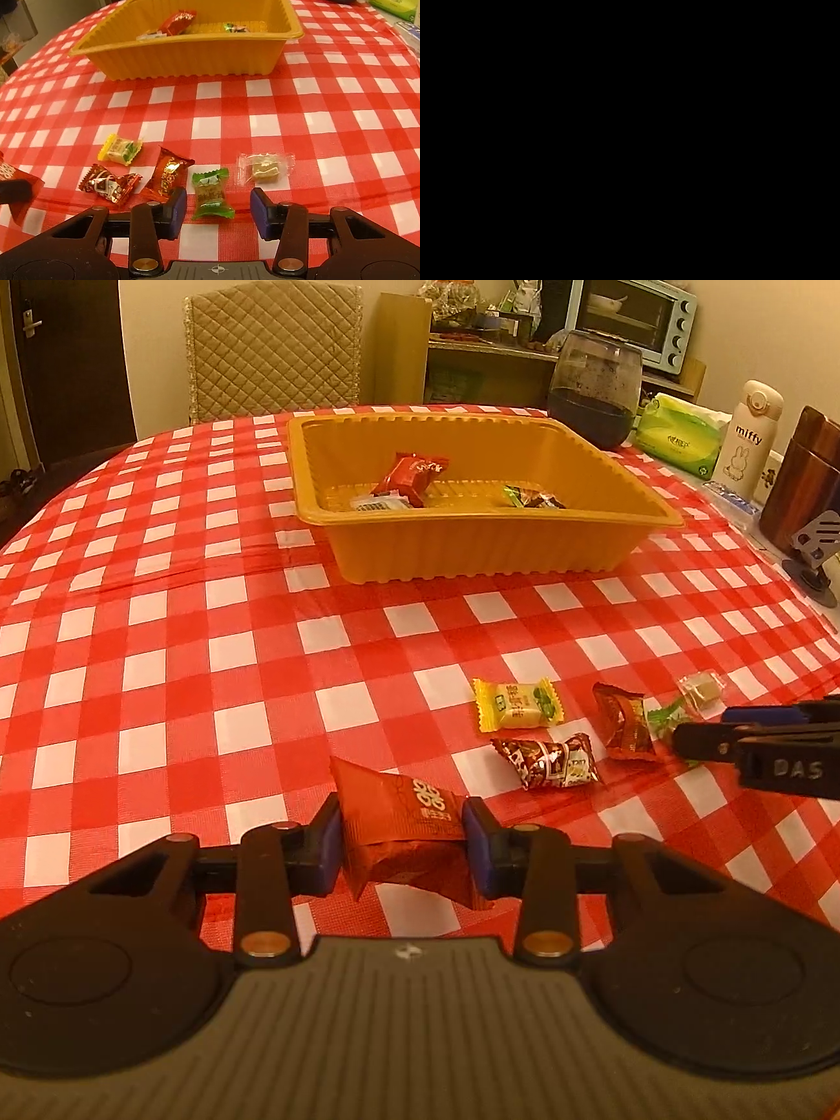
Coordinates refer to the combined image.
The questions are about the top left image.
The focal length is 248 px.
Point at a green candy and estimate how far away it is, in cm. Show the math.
Position in the image: (211, 196)
Opposite edges: (211, 170), (213, 217)
Size in pixels = √((213 - 211)² + (217 - 170)²) = 47 px
Actual size ≈ 3.2 cm
Depth = focal length × actual size / size in pixels = 248 × 3.2 / 47 = 16.9 cm
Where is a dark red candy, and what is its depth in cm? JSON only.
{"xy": [168, 178], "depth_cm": 18.3}
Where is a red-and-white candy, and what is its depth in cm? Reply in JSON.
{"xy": [109, 188], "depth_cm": 18.6}
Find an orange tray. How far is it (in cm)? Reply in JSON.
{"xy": [192, 61], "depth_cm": 26.5}
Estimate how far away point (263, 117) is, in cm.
23.7
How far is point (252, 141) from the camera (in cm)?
21.9
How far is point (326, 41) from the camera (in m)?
0.322
